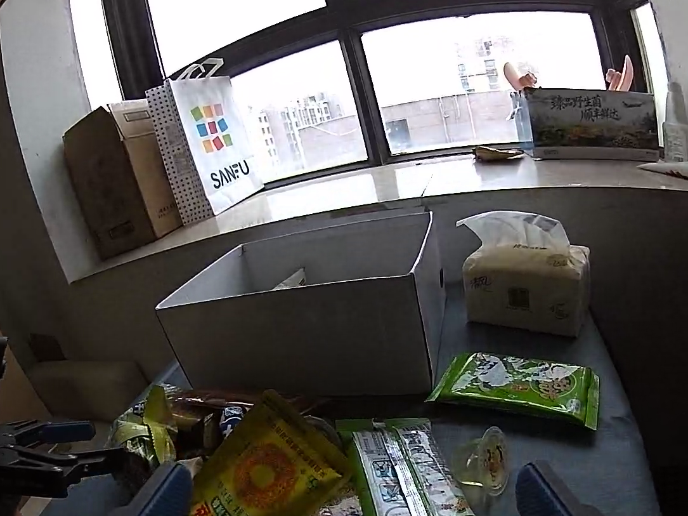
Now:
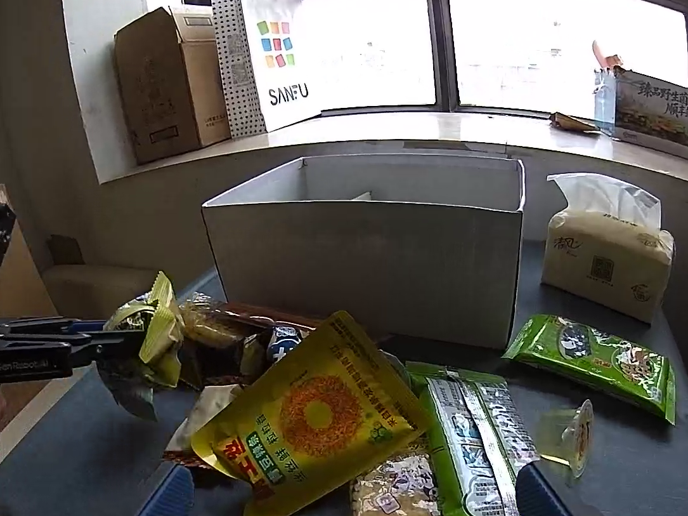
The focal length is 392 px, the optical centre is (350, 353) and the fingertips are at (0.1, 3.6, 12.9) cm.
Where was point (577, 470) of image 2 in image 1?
[494, 489]
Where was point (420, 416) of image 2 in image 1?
[345, 466]
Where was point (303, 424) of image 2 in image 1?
[252, 485]
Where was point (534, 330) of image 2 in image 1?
[456, 370]
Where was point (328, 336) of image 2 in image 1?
[262, 412]
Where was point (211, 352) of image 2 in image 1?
[180, 434]
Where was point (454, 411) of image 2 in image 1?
[375, 457]
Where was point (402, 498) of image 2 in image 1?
out of view
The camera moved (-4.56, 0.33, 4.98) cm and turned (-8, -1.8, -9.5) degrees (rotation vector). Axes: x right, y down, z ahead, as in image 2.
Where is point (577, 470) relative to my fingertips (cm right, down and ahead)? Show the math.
Match in image 1: (494, 489)
Lens distortion: too large to triangulate
Depth by eye ~ 20.0 cm
Right of the camera ~ 13.8 cm
Down from the camera ~ 7.1 cm
Offset = (right, down, depth) - fingertips = (13.8, 7.1, 20.0) - (0.1, 3.6, 12.9) = (13.7, 3.5, 7.1) cm
Between the fingers? no
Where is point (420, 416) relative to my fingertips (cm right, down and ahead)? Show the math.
Match in image 1: (345, 466)
Lens distortion: small
Corrected for the turn = (345, 466) rotated by (8, 1.8, 9.5) degrees = (344, 408)
Parallax in x = 344 - 420 = -76 px
Pixels from centre = 344 - 350 = -6 px
Depth = (focal length * move right - pixels from centre * move ahead) / parallax = (392 * (-4.56) - (-6) * 4.98) / (-76) = (-1787.52 - (-29.88)) / (-76) = -1757.64 / (-76) = 23.1 cm
Right of the camera = (x - centre x) * depth / focal length = (420 - 350) * 23.1 / 392 = 4.1 cm
Down from the camera = (y - centre y) * depth / focal length = (416 - 353) * 23.1 / 392 = 3.7 cm
Offset = (right, down, depth) - fingertips = (4.1, 3.7, 23.1) - (0.1, 3.6, 12.9) = (4.0, 0.1, 10.2) cm
Between the fingers? no
